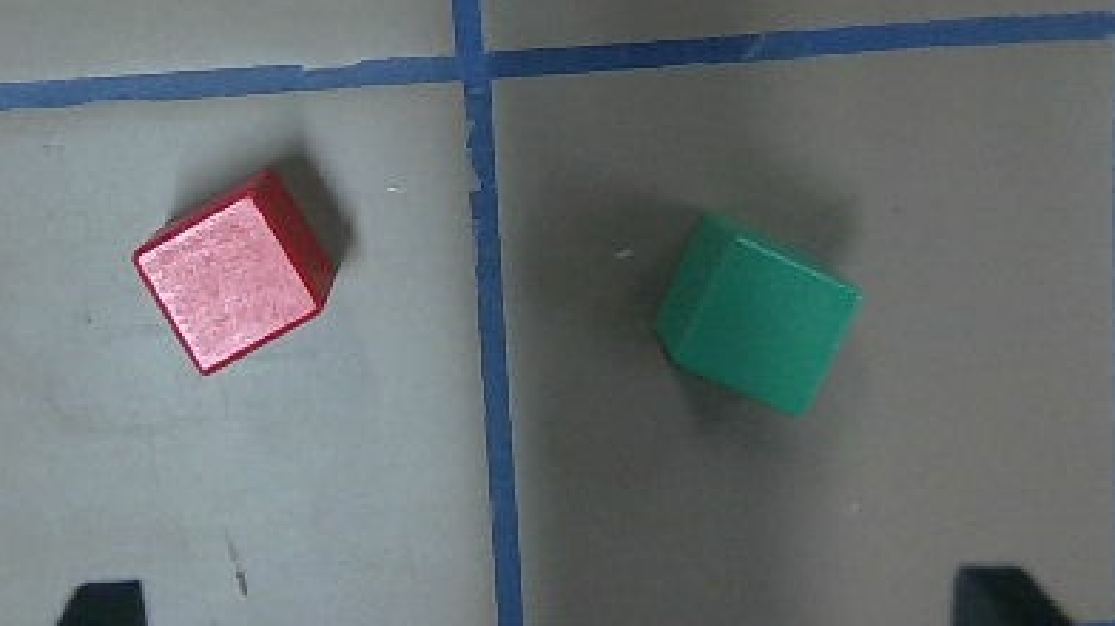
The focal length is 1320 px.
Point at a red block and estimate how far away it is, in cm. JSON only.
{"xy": [237, 274], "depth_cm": 43.4}
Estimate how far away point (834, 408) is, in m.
0.50
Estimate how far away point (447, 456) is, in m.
0.50
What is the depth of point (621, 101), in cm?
48.1
